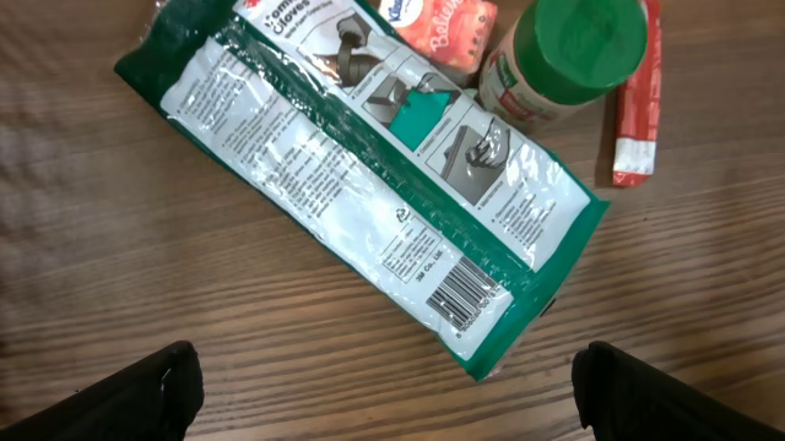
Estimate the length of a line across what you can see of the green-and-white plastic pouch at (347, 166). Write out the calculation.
Actual span ≈ 12.0 cm
Opposite edges: (299, 225), (432, 67)
Span in the image = √((432 − 299)² + (225 − 67)²) = 207 px
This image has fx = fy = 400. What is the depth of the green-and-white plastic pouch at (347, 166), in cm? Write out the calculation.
Depth = focal length × actual span ÷ span in the image = 400 × 12.0 ÷ 207 = 23.2 cm
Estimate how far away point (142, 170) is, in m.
0.247
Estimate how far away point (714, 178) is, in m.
0.307
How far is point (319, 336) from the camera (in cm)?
25.5
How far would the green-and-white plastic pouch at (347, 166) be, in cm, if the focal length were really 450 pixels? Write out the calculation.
Depth = focal length × actual span ÷ span in the image = 450 × 12.0 ÷ 207 = 26.1 cm
